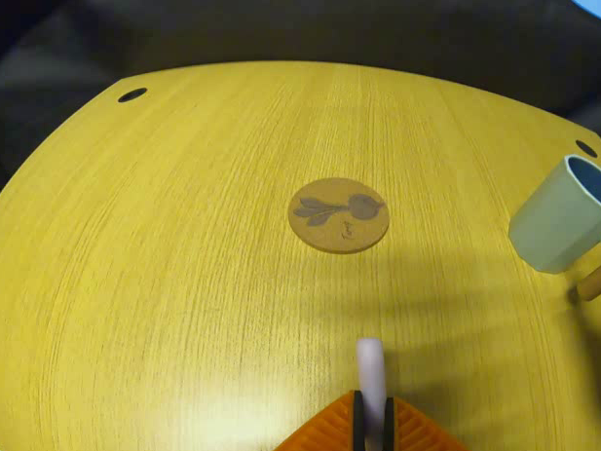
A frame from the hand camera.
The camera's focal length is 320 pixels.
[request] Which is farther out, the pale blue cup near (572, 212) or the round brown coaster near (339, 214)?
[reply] the round brown coaster
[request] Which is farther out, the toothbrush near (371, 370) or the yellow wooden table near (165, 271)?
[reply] the yellow wooden table
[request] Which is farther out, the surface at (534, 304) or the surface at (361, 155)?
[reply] the surface at (361, 155)
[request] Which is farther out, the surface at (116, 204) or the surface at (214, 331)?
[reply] the surface at (116, 204)
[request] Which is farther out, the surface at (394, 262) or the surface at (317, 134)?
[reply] the surface at (317, 134)
